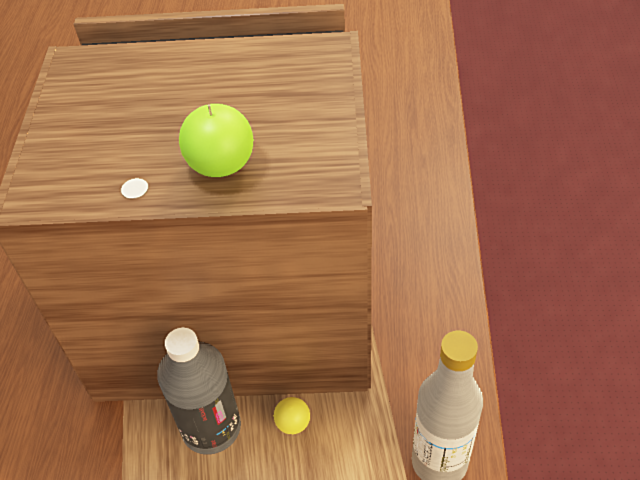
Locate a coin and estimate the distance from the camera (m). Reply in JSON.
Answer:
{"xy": [134, 188], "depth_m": 0.659}

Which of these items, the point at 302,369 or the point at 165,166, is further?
the point at 302,369

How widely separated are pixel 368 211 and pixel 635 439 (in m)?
1.183

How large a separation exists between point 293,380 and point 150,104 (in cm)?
33.8

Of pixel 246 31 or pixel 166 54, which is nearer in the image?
pixel 166 54

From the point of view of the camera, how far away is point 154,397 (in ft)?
2.875

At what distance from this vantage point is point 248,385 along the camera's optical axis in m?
0.858

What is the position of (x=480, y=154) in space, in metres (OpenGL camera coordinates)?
(0.443, 0.236, -2.107)

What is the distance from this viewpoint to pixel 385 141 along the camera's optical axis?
1135mm

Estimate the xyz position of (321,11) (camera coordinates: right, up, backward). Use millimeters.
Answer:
(2, 250, -836)

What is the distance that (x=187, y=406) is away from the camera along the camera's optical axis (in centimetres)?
74.7

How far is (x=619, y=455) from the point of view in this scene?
1541 millimetres

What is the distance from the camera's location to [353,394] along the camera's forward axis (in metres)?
0.871

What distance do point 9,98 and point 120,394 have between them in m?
0.618

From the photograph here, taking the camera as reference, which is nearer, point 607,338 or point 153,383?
point 153,383

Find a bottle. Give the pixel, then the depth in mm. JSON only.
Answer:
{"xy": [198, 393], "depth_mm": 737}

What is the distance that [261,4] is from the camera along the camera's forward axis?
137.8 cm

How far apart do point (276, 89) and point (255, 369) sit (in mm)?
303

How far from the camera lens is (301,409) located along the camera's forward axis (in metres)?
0.823
